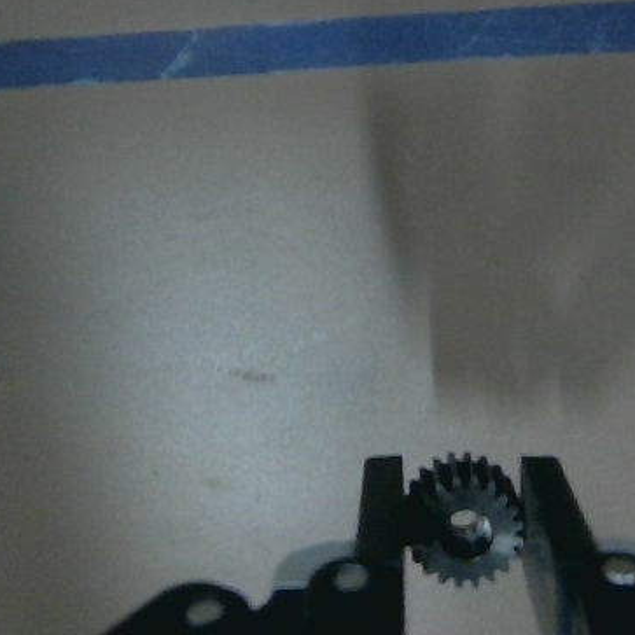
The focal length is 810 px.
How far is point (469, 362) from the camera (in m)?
0.18
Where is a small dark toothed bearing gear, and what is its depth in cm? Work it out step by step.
Position in the image: (466, 522)
Opposite edges: (461, 458), (470, 584)
Span in pixels = sqrt((470 - 461)^2 + (584 - 458)^2) = 126 px
Real span ≈ 2.3 cm
Depth = focal length * real span / span in pixels = 810 * 2.3 / 126 = 14.8 cm
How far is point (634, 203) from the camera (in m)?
0.17
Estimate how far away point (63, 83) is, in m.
0.17
